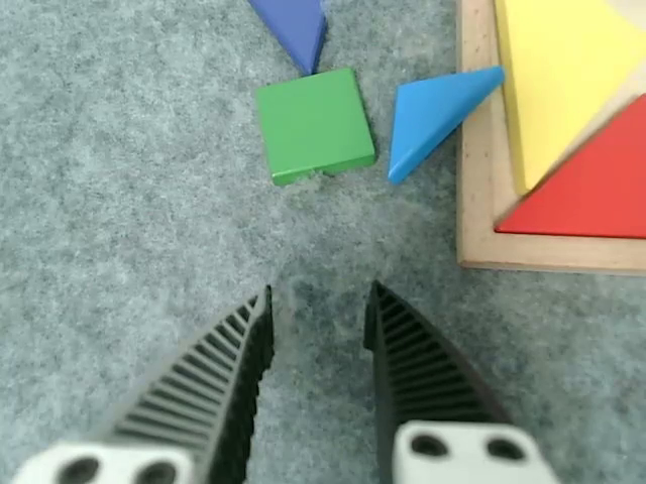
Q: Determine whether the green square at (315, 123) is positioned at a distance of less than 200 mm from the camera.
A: Yes
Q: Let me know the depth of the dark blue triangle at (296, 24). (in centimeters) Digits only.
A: 16.4
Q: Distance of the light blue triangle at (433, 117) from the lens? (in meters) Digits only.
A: 0.147
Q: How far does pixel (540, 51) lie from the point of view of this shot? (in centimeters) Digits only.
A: 15.2
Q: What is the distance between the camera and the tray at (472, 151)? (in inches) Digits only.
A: 5.8
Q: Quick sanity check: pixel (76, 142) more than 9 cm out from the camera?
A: Yes
